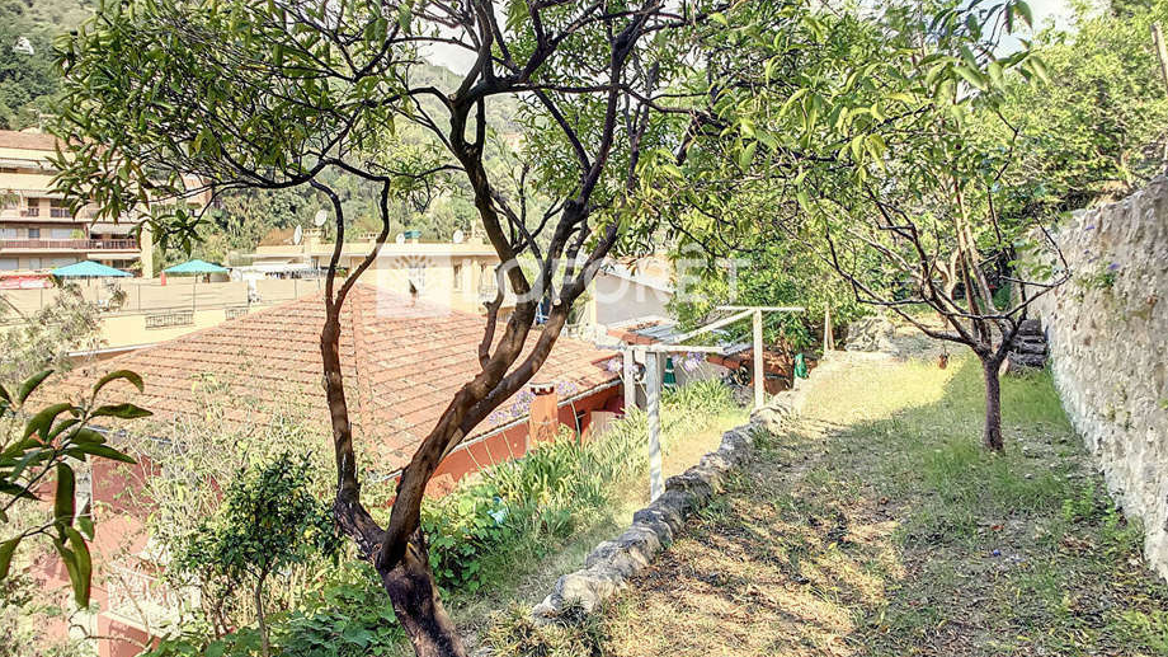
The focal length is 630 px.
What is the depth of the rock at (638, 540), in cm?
457.8
